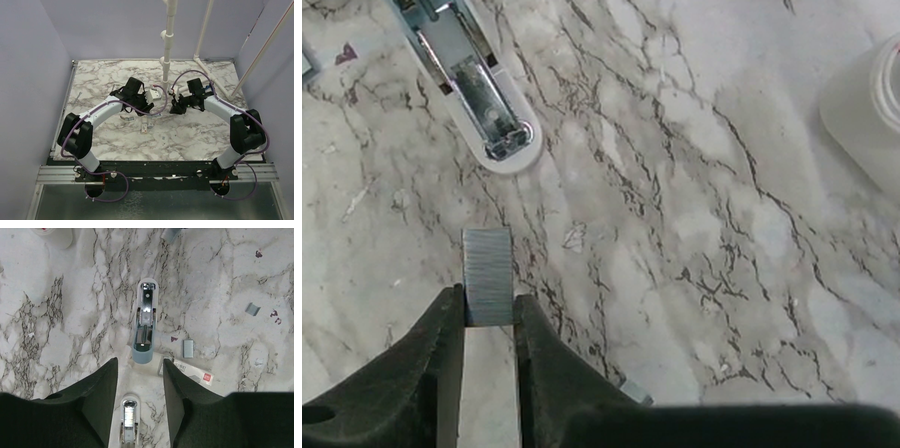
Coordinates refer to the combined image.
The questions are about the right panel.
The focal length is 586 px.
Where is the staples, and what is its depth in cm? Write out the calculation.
Pixel: (490, 277)
Edges: (486, 229), (490, 326)
Apparent size = √((490 - 486)² + (326 - 229)²) = 97 px
Real size ≈ 2.5 cm
Distance = focal length · real size / apparent size = 586 · 2.5 / 97 = 15.1 cm
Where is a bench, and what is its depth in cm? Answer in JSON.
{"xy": [705, 200], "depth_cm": 21.7}
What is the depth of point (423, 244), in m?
0.227
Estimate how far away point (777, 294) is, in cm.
21.3
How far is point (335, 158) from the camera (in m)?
0.231
